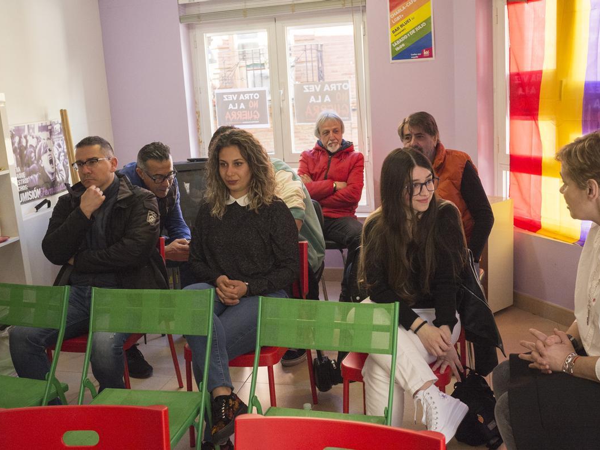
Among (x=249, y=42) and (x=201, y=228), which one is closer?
(x=201, y=228)

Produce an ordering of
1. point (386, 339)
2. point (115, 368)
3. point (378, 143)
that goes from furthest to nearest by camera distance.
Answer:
point (378, 143)
point (115, 368)
point (386, 339)

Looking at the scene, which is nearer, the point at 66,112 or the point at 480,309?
the point at 480,309

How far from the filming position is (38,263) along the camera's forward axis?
14.0 feet

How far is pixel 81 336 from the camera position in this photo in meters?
2.90

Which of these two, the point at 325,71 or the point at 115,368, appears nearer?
the point at 115,368

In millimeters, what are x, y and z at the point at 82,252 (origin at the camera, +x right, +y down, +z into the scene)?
(-1073, 137, 3102)

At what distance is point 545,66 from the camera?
3.87 meters

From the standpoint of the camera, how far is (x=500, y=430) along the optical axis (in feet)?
6.90

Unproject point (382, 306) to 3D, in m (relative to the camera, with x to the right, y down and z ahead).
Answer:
(0.29, 0.28, 2.19)

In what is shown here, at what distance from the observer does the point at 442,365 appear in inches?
96.5

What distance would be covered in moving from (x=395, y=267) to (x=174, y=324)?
0.91m

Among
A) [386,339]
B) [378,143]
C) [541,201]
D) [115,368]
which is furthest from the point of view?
[378,143]

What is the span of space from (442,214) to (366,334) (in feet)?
2.23

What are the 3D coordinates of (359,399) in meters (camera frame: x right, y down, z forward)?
(0.30, 0.88, 3.16)

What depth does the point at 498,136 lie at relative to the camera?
4.44 m

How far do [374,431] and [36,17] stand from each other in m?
4.11

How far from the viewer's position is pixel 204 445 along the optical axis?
8.40 ft

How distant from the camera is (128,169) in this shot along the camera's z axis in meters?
3.81

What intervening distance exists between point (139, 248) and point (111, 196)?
319 mm

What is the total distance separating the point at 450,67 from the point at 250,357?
2.95 meters

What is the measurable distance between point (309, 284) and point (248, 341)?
835mm

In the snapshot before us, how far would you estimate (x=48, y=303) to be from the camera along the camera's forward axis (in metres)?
2.54
